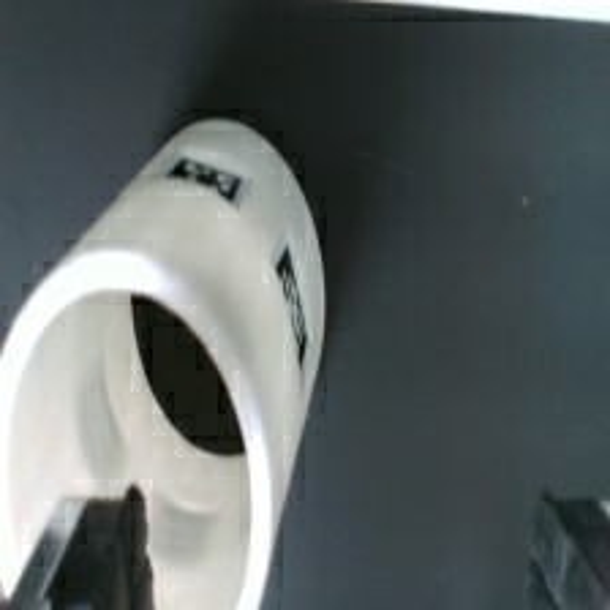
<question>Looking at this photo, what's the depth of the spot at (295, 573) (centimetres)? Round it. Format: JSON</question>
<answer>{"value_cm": 21}</answer>
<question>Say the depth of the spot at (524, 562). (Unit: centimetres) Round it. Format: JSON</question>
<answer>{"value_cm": 20}</answer>
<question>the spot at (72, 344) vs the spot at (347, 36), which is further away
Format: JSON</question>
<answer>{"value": "spot at (347, 36)"}</answer>
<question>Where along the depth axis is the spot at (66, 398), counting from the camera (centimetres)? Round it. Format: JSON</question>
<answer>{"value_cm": 13}</answer>
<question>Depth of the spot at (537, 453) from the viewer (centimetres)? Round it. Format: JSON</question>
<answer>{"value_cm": 20}</answer>
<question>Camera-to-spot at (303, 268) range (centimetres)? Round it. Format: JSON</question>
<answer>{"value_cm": 16}</answer>
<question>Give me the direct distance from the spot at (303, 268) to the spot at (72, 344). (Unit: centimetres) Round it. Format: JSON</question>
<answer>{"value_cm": 8}</answer>
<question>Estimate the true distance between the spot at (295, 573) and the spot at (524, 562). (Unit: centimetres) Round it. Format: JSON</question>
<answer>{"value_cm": 11}</answer>
